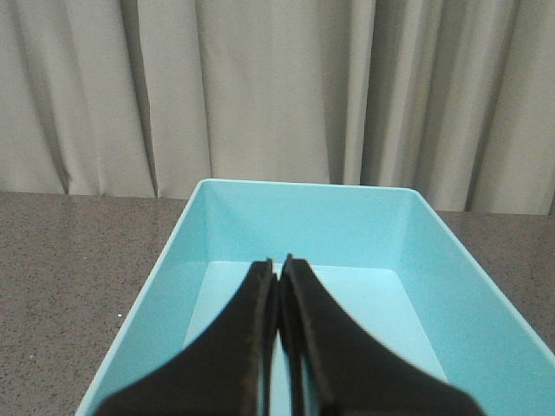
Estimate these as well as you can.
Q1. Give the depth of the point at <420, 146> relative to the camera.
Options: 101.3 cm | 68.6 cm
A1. 68.6 cm

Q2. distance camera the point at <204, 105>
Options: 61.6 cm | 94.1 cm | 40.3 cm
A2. 61.6 cm

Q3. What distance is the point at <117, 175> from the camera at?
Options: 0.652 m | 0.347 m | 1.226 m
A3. 0.652 m

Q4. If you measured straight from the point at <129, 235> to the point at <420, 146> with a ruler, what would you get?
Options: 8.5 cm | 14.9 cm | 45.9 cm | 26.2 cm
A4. 45.9 cm

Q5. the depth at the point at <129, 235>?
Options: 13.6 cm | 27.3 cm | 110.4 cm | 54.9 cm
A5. 54.9 cm

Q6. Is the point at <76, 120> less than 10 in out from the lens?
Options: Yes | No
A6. No

